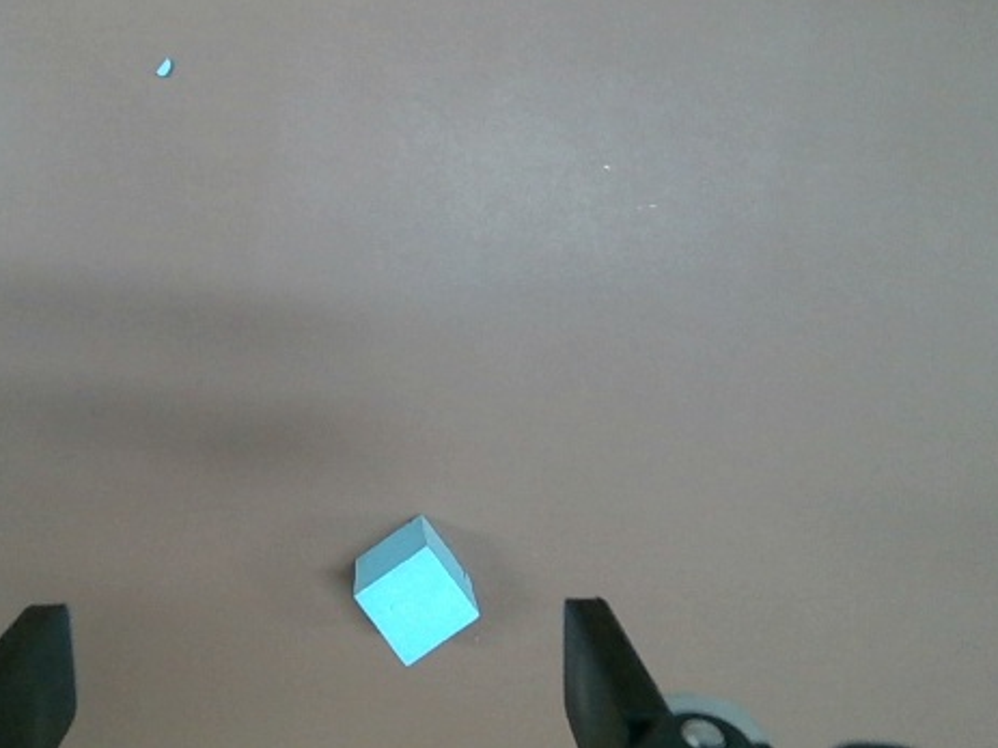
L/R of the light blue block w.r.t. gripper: right
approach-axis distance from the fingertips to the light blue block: 0.347 metres
